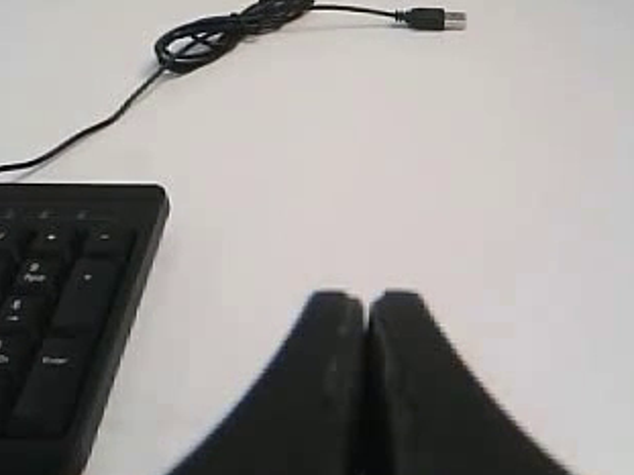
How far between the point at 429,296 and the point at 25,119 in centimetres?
22.6

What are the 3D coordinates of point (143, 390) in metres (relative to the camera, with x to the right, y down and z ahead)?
(-0.059, 0.051, 0.351)

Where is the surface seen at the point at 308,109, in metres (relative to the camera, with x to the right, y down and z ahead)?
(-0.004, -0.063, 0.490)

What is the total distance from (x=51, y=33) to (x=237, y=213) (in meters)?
0.20

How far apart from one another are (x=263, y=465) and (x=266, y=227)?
341 millimetres

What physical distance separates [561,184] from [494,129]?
5.1 cm

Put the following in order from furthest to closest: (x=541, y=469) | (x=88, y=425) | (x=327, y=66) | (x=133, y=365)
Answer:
(x=327, y=66) → (x=133, y=365) → (x=88, y=425) → (x=541, y=469)

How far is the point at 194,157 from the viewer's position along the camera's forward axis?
45.9 centimetres

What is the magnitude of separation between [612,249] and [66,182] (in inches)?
8.65

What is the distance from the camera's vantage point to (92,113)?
49.0 cm

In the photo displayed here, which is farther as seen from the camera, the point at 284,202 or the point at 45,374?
the point at 284,202

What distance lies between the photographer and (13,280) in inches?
14.35

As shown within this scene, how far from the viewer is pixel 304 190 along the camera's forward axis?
43.8cm

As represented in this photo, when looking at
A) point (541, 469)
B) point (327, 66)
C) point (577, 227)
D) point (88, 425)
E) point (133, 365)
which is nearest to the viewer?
point (541, 469)

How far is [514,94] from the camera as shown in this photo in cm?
49.6

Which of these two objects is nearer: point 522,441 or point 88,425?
point 522,441

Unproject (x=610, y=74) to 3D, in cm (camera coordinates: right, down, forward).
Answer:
(15.2, -8.4, 50.9)

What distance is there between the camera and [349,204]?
429mm

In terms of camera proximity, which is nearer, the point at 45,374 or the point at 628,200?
the point at 45,374

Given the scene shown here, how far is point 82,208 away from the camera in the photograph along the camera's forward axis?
1.289 feet

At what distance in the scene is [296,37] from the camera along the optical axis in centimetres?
54.9

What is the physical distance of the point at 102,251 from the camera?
372 millimetres

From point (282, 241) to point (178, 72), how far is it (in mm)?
152
